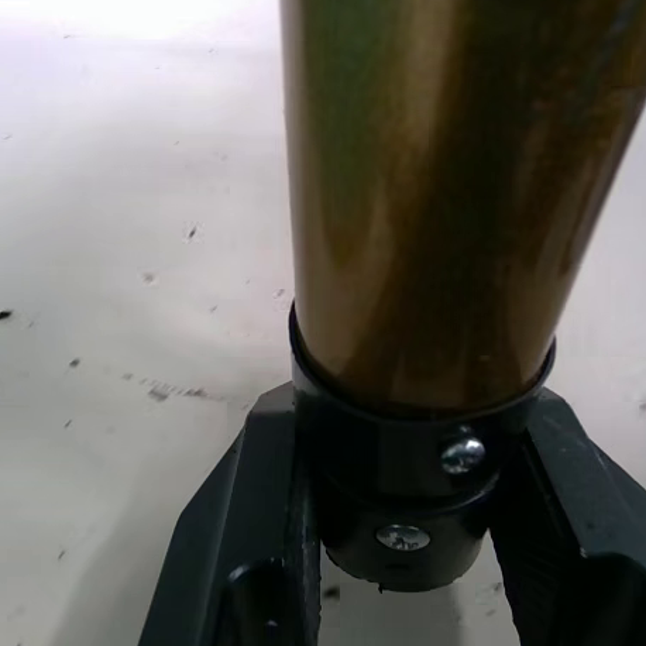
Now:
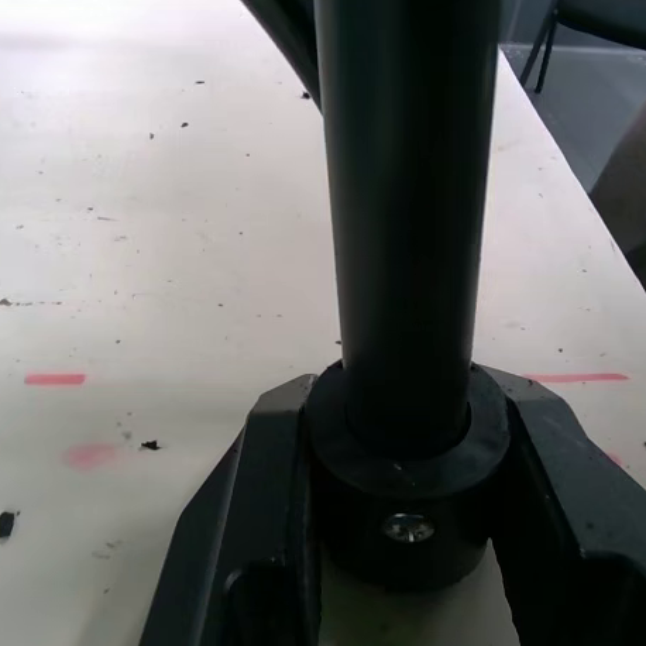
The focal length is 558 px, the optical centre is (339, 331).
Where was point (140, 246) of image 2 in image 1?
hidden
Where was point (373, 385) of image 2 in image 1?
on the gripper
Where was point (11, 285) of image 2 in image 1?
[206, 375]
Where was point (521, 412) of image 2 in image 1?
on the gripper
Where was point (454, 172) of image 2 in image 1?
on the gripper
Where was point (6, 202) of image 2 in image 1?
[202, 277]
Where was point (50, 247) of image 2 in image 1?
[242, 335]
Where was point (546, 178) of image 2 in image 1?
out of view
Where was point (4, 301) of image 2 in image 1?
[199, 393]
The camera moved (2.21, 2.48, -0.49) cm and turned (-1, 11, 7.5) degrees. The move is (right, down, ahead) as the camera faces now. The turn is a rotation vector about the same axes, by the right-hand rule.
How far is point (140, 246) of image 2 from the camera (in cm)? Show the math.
Same point in image 1: hidden, so can't triangulate
Estimated depth ≈ 14.1 cm
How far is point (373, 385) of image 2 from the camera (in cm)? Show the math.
Same point in image 1: it moves with the camera, so can't triangulate
Estimated depth ≈ 6.8 cm
